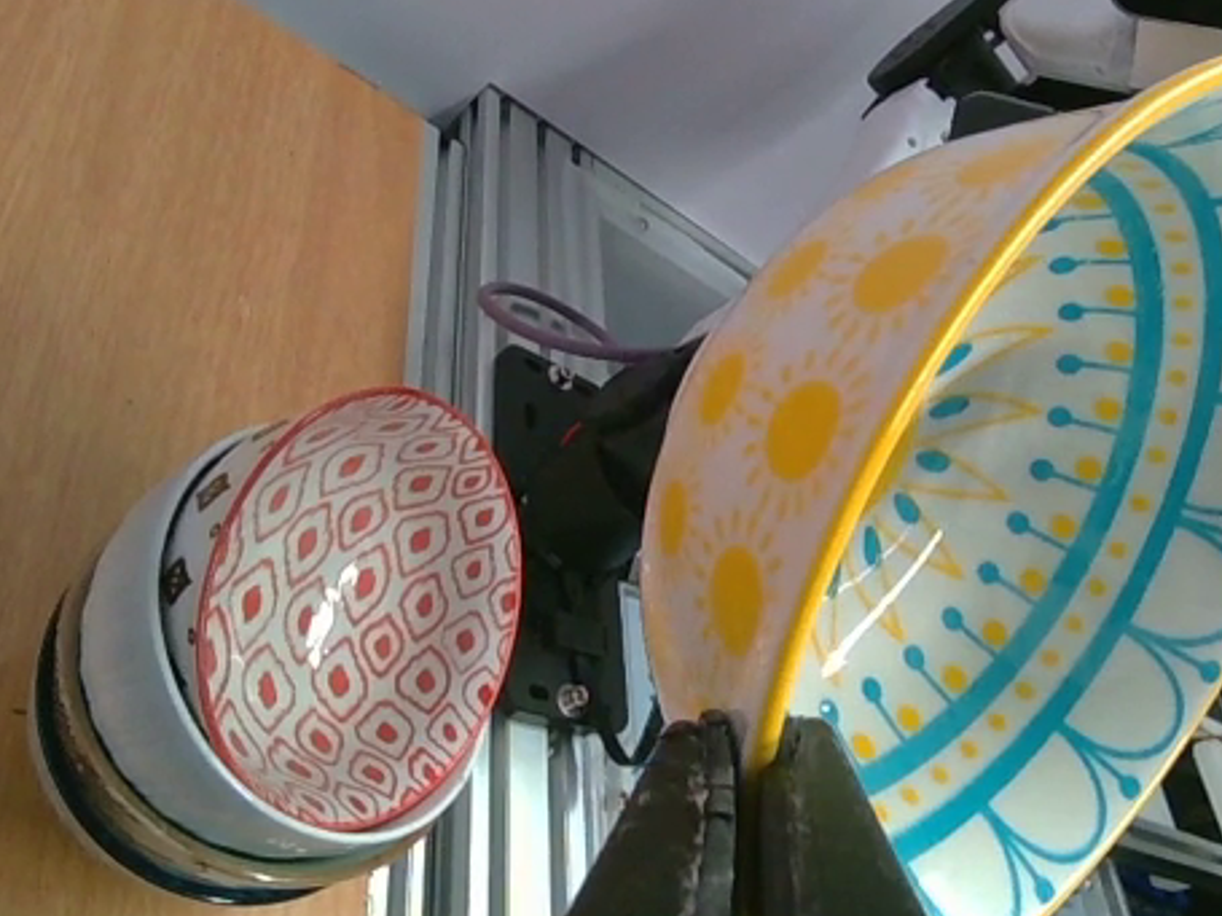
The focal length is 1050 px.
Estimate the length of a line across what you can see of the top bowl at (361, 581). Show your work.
Actual span: about 11.5 cm
Opposite edges: (294, 817), (424, 396)
Apparent span = sqrt((424 - 294)^2 + (817 - 396)^2) = 441 px
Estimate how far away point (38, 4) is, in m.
0.433
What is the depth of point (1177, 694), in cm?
16.2
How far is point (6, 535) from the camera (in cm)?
32.5
